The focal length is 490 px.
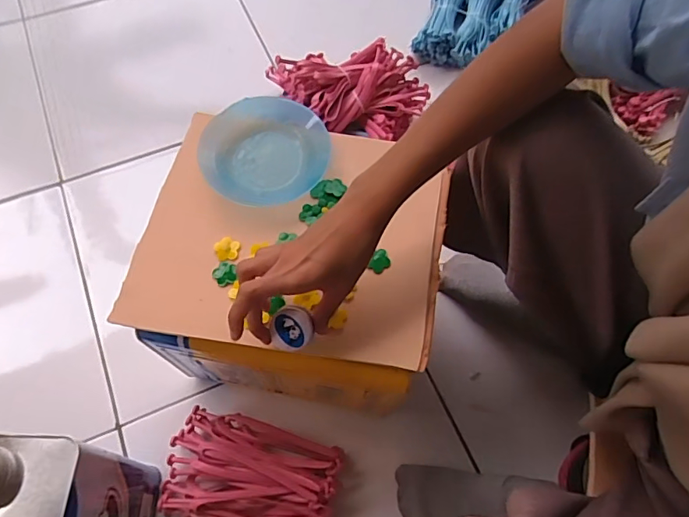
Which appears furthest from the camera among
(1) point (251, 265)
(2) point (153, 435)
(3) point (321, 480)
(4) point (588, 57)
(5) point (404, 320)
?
(2) point (153, 435)

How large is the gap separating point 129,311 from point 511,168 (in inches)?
13.64

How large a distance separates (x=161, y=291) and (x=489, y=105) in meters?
0.321

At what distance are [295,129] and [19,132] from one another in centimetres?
93.8

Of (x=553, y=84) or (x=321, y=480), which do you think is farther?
(x=321, y=480)

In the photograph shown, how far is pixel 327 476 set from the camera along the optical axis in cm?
57.2

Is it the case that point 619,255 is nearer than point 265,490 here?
Yes

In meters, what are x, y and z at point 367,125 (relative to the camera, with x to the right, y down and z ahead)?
(0.037, -0.212, 0.783)

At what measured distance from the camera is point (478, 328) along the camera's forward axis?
68.8cm

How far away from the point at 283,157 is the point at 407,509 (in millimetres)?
427

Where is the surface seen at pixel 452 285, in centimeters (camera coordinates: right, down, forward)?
(15.2, 3.7, 69.4)

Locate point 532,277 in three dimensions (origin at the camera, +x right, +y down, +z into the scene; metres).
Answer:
(0.161, 0.016, 0.423)

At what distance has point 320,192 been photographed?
48.5cm

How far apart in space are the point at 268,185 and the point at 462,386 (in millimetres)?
373

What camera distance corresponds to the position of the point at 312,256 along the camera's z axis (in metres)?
0.375

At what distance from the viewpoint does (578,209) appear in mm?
395

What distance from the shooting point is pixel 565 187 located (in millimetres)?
386

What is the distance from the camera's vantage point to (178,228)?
47.5cm

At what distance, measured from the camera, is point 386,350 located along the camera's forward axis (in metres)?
0.432

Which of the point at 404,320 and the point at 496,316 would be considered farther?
the point at 496,316

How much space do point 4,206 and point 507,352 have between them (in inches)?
30.91

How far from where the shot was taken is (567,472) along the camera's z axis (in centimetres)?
59.8

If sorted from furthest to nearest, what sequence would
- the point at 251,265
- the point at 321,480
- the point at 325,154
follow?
1. the point at 321,480
2. the point at 325,154
3. the point at 251,265
